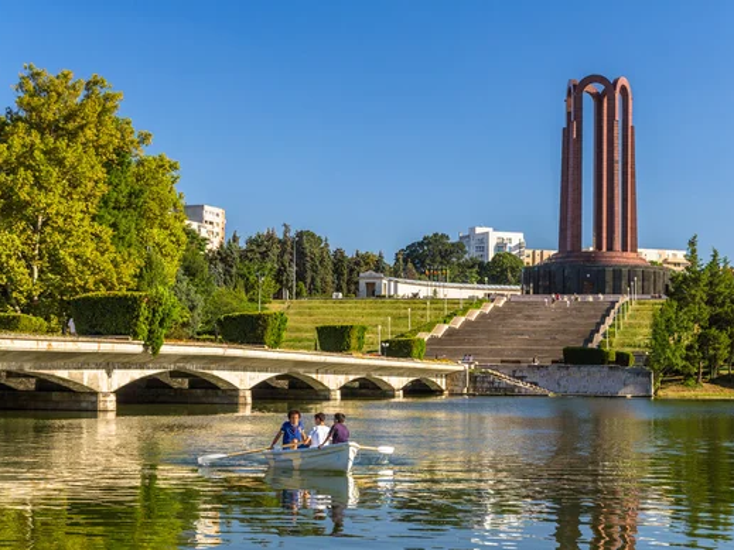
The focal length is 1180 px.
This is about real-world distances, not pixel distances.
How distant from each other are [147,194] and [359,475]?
47612 millimetres

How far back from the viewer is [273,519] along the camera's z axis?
18158 millimetres

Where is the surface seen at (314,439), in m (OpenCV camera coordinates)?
(-1.12, 3.50, 25.31)

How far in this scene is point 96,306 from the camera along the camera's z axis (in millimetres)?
48472

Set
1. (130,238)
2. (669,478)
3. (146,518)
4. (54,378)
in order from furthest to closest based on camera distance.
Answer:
(130,238) → (54,378) → (669,478) → (146,518)

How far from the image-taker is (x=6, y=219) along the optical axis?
57.9 metres

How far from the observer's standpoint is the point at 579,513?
19.3 metres

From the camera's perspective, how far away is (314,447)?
24.1m

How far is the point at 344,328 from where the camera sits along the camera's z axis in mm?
70895

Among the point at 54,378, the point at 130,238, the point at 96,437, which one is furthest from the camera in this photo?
the point at 130,238

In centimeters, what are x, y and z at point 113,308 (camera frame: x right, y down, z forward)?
(-1011, 136, 4740)

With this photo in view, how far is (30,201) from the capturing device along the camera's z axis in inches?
2259

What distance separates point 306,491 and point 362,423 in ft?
68.5

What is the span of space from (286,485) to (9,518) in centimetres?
621

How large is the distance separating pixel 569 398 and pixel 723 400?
9004 mm

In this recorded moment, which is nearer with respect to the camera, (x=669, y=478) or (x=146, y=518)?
(x=146, y=518)

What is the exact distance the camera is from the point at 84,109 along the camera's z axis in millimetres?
63833

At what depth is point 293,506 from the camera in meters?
19.7

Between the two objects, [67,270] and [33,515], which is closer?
[33,515]

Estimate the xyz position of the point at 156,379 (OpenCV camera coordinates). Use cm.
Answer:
(-1014, 504, 5712)

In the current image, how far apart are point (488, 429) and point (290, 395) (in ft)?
81.3

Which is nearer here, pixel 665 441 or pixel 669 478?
pixel 669 478

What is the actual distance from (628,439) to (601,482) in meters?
13.2
